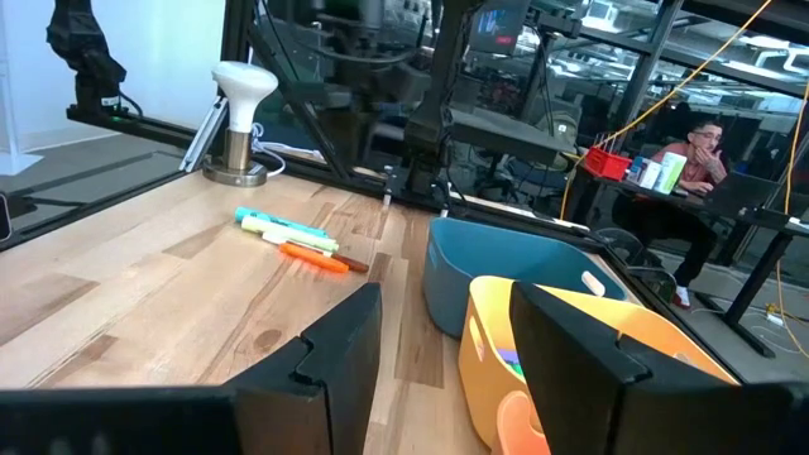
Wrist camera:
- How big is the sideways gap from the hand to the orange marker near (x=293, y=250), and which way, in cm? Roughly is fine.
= 14 left
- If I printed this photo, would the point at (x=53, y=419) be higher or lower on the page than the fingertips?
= lower
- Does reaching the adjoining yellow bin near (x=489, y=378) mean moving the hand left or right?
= right
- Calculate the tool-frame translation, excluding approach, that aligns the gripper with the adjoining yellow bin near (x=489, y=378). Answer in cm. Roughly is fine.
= 5 right; 14 down
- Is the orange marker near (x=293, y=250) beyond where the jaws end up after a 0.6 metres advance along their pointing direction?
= no
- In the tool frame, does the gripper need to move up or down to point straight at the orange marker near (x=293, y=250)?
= down
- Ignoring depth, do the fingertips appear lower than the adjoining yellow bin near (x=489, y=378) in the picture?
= no
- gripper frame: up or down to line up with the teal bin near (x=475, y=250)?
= down
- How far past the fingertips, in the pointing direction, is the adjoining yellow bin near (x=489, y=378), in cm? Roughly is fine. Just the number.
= 13
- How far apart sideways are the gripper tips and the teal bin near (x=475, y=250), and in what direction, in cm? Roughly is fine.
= 7 right
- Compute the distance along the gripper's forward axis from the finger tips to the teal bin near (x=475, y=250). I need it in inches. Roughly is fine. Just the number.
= 15
